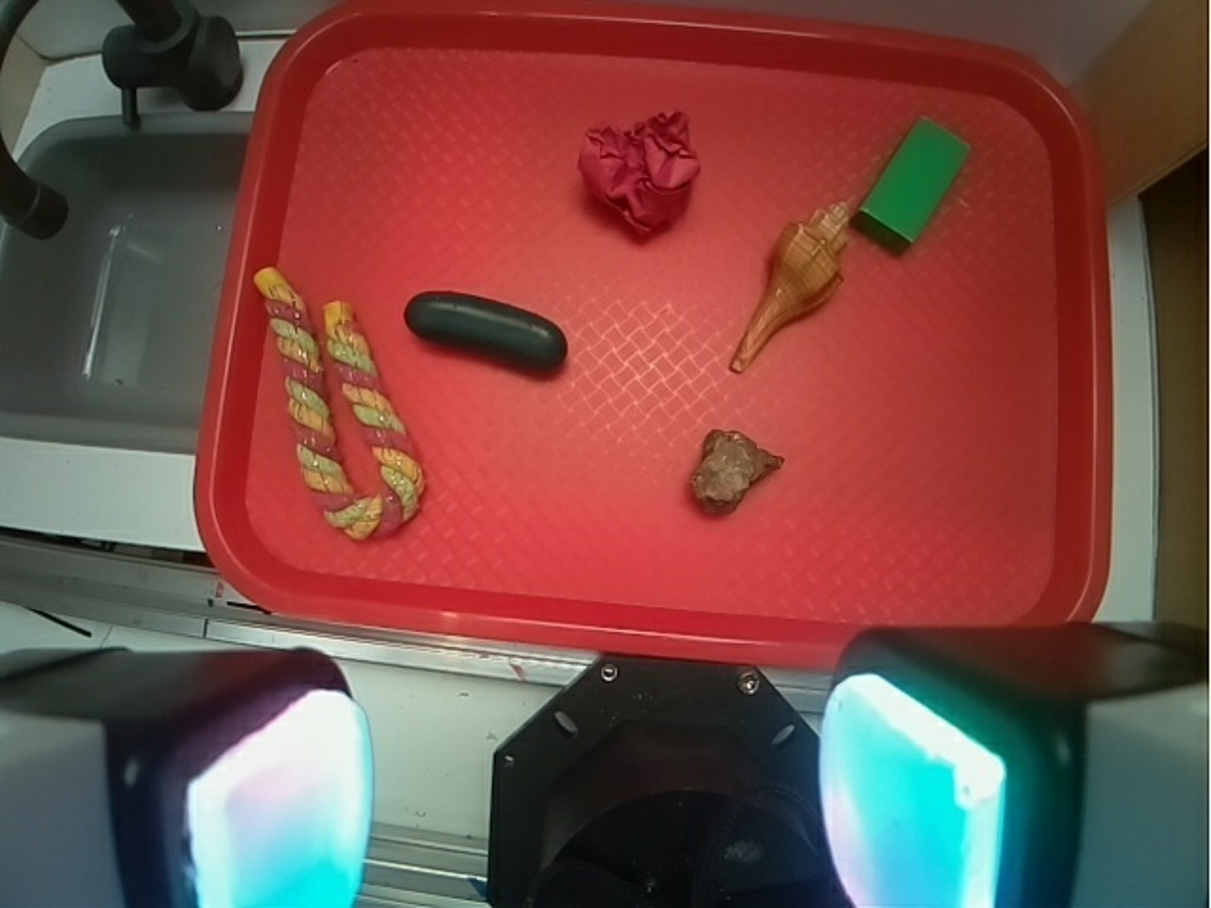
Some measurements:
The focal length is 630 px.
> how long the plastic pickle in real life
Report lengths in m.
0.073
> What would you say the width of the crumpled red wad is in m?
0.047
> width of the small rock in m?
0.034
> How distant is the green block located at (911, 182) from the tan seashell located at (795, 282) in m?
0.079
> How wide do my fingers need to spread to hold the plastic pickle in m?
0.024
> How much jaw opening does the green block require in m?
0.029
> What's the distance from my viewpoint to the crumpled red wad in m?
0.260
